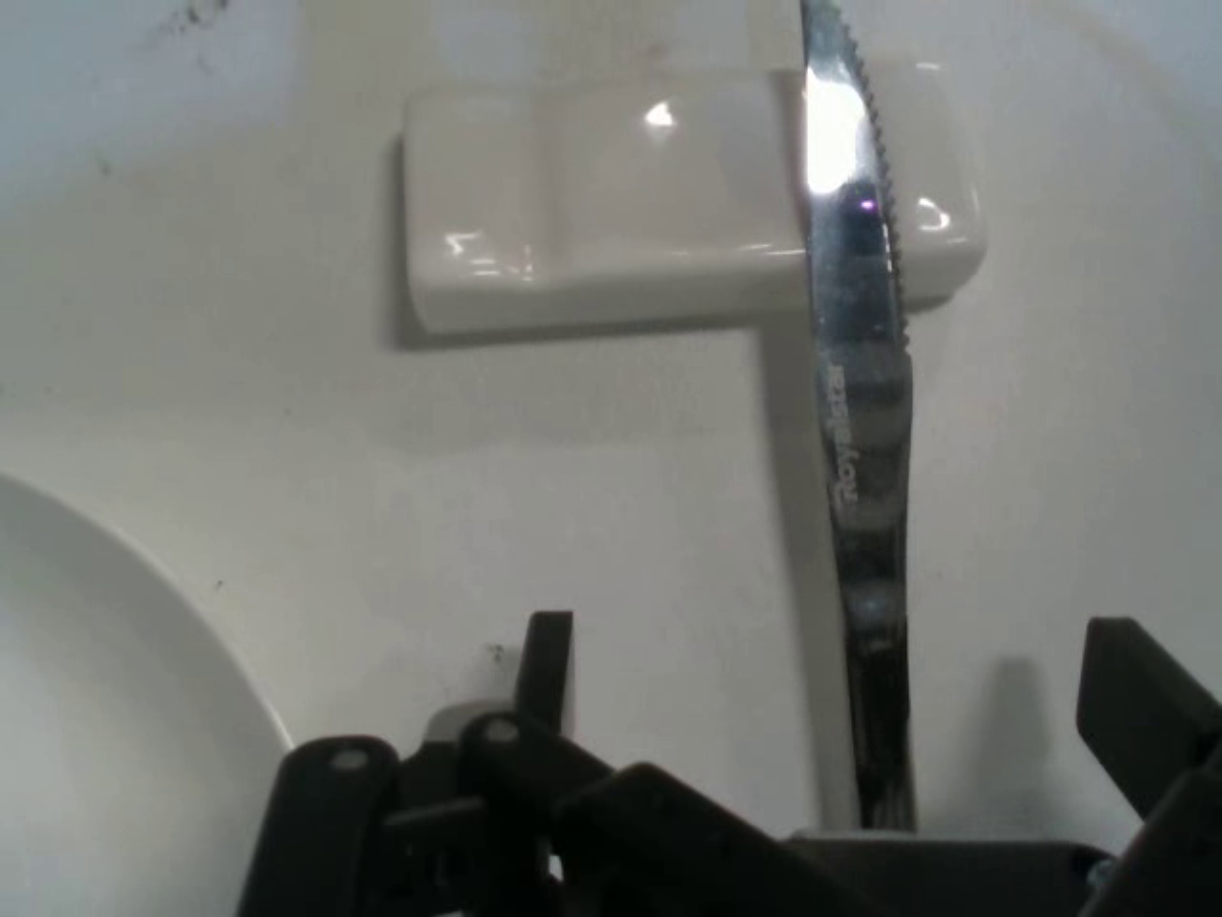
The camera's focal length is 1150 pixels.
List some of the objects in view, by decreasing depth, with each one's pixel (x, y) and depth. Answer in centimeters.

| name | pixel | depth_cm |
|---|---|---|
| silver serrated knife | [863, 375] | 21.0 |
| white plate | [136, 772] | 19.7 |

